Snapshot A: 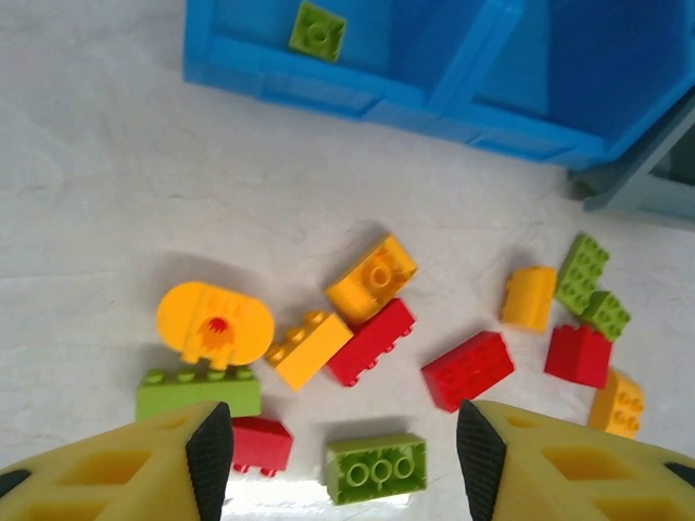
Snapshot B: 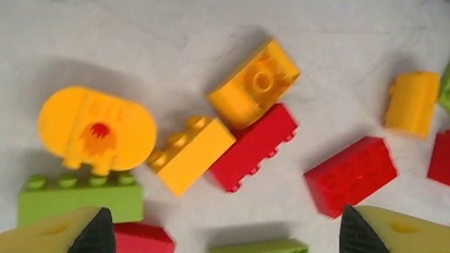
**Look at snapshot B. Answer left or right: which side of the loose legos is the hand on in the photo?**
Left

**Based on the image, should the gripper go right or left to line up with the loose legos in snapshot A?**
Right

